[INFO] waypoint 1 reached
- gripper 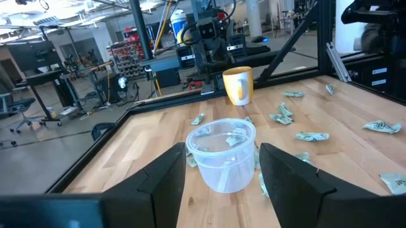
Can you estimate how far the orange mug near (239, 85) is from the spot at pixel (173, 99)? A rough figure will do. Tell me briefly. Approximately 208 millimetres.
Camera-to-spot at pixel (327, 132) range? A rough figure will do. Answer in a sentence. The camera is 324 millimetres from the spot at pixel (327, 132).
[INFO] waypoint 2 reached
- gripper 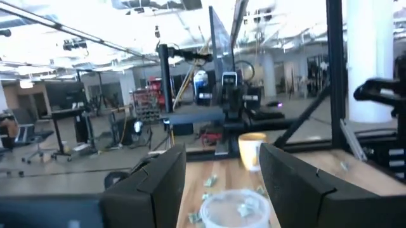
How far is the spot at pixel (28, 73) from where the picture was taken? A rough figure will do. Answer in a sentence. I'd estimate 3665 millimetres.
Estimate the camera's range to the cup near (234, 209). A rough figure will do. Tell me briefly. Depth: 357 millimetres.
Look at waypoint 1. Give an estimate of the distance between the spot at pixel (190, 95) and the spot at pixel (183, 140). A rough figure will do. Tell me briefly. Looks like 218 millimetres.
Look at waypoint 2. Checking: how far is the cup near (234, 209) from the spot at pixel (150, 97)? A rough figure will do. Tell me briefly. Somewhere around 3401 millimetres.
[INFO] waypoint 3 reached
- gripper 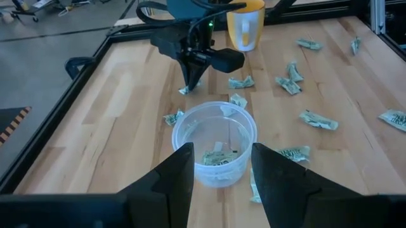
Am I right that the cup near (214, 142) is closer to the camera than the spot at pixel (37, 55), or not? Yes
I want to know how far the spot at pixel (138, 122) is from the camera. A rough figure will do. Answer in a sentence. It's roughly 403 millimetres from the lens.
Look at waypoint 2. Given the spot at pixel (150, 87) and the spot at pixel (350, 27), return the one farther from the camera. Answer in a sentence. The spot at pixel (150, 87), it's more distant.
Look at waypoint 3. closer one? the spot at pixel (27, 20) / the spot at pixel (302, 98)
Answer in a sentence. Pretty sure it's the spot at pixel (302, 98).
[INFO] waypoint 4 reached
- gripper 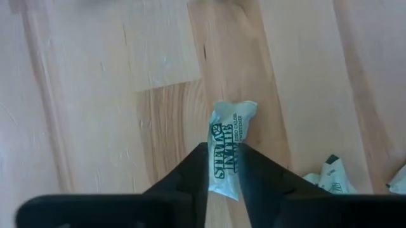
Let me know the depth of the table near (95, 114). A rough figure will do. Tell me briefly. Estimated at 125 millimetres.
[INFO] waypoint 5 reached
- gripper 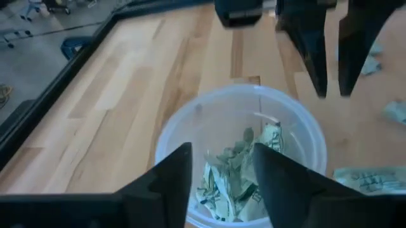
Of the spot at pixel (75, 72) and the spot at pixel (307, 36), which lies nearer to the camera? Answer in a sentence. The spot at pixel (307, 36) sits closer.
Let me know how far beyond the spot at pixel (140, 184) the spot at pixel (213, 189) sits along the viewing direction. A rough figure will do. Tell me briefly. Around 96 millimetres deeper.
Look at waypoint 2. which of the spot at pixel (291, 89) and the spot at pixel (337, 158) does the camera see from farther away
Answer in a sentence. That would be the spot at pixel (291, 89).
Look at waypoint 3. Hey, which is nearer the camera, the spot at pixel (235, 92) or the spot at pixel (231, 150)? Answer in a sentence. The spot at pixel (231, 150) is nearer the lens.
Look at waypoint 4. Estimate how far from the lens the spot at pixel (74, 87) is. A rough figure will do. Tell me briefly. About 126 millimetres.
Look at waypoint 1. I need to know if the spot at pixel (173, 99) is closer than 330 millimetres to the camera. No
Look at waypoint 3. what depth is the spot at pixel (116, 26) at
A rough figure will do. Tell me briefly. Approximately 680 millimetres.
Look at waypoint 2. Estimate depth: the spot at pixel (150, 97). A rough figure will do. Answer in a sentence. It's about 3573 millimetres away.
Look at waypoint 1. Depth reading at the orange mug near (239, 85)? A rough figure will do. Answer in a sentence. I'd say 474 millimetres.
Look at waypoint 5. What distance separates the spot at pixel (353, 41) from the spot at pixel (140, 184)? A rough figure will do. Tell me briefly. Estimated: 183 millimetres.
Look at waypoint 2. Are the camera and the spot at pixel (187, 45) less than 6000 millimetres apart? Yes
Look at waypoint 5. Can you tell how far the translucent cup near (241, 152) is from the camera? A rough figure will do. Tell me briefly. Close to 164 millimetres.
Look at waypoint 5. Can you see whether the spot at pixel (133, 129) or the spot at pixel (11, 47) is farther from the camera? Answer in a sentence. The spot at pixel (11, 47) is deeper.
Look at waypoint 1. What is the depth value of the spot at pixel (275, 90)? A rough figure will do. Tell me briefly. Roughly 493 millimetres.
